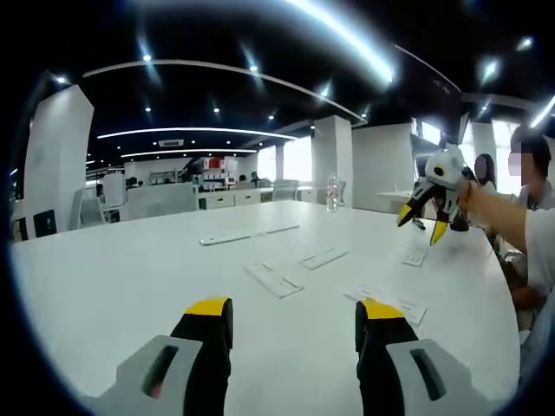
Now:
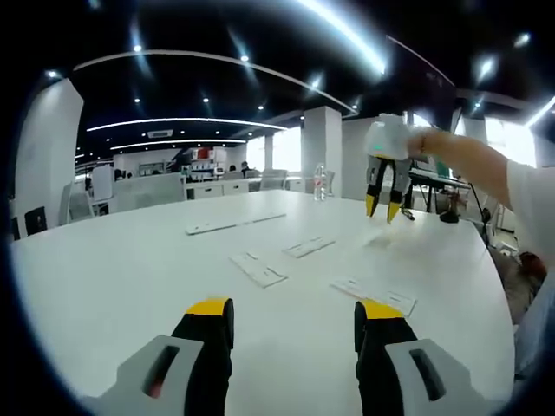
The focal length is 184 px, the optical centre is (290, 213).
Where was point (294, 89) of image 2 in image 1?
[303, 99]
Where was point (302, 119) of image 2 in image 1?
[312, 128]
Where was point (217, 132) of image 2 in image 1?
[228, 141]
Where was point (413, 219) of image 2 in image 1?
[424, 229]
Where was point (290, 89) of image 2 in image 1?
[300, 99]
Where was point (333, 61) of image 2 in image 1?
[341, 70]
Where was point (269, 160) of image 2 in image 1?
[280, 170]
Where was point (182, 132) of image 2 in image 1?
[193, 141]
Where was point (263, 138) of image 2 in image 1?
[273, 147]
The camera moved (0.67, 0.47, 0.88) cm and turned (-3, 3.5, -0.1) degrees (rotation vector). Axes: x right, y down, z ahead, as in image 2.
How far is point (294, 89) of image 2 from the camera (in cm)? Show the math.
Same point in image 1: (303, 99)
Lens distortion: too large to triangulate
Depth ≈ 334.7 cm
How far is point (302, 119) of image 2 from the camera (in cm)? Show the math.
Same point in image 1: (312, 128)
Lens distortion: too large to triangulate
Depth ≈ 502.1 cm
